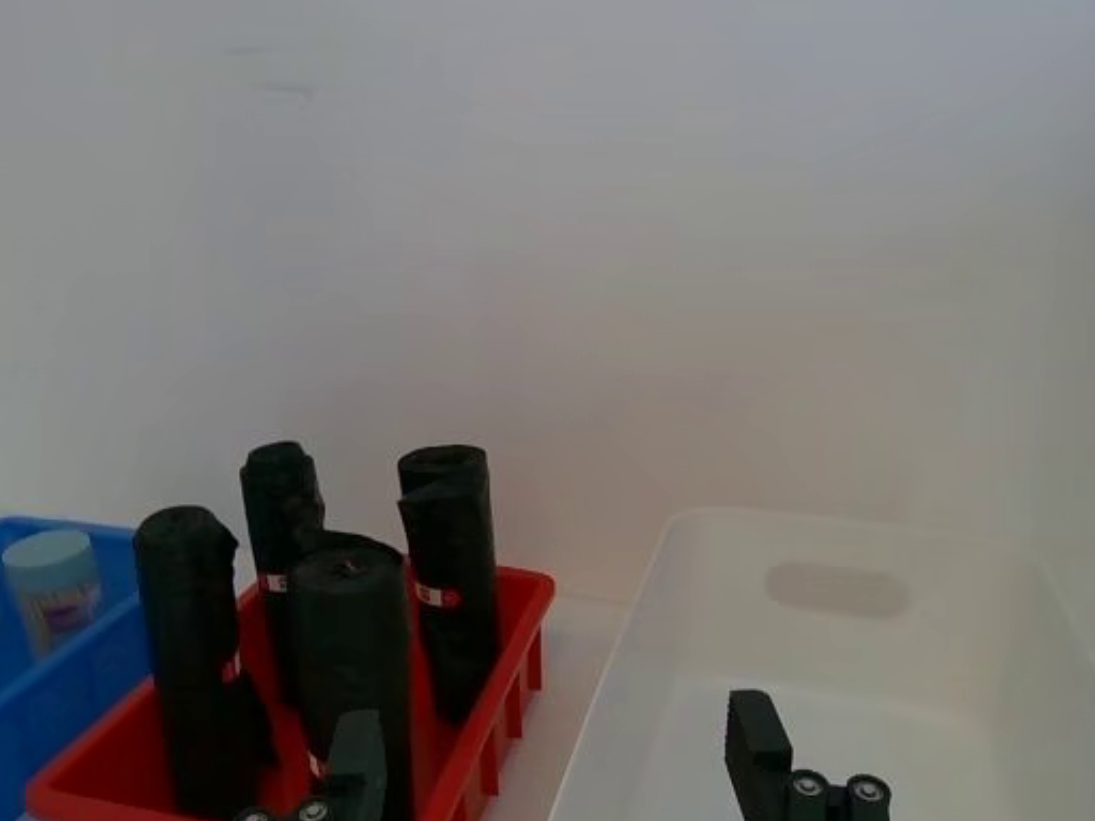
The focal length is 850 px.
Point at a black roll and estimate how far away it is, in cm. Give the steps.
Location: (219, 740)
Opposite edges: (155, 672), (237, 658)
Size in pixels = √((237 − 155)² + (672 − 658)²) = 83 px
Actual size ≈ 3.6 cm
Distance from the camera = focal length × actual size ÷ size in pixels = 850 × 3.6 ÷ 83 = 36.9 cm
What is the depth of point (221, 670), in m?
0.386
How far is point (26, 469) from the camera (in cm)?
74.0
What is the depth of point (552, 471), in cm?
59.6
